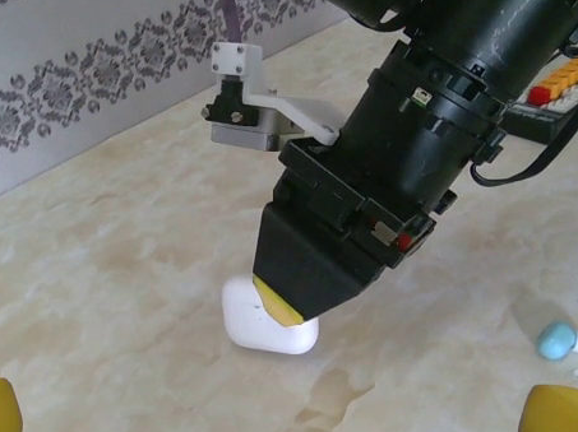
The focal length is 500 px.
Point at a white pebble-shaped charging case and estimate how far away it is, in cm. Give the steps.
Position in the image: (267, 330)
Opposite edges: (221, 299), (308, 349)
Size in pixels = sqrt((308 - 221)^2 + (349 - 299)^2) = 100 px
True size: about 5.9 cm
Distance = focal length * true size / size in pixels = 500 * 5.9 / 100 = 29.5 cm
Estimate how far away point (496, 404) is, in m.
0.250
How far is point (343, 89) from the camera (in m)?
0.556
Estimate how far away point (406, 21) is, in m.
0.201
